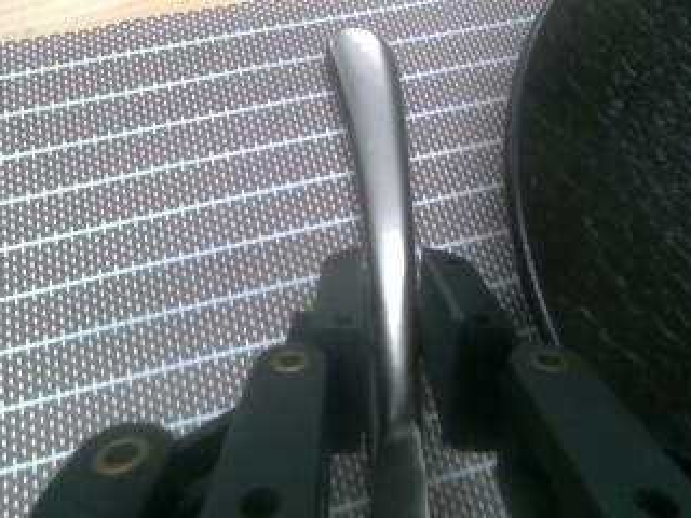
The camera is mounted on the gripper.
Operator: Quick one: the spot at pixel (540, 480) or the spot at pixel (255, 126), which is farther out from the camera? Tell me briefly.
Robot: It would be the spot at pixel (255, 126).
Operator: For this image, determine the depth of the silver utensil handle. Report lengths in inches. Tell me briefly.
Robot: Maybe 4.2 inches.
Operator: i need the depth for the spot at pixel (275, 445)
Report lengths in inches. Tell me briefly.
Robot: Roughly 2.1 inches from the viewpoint.
Operator: Is there a striped placemat in view? Return a boolean.
Robot: True
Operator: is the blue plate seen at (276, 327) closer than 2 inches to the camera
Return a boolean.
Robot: I'd need a view that shows the blue plate, and this one doesn't.
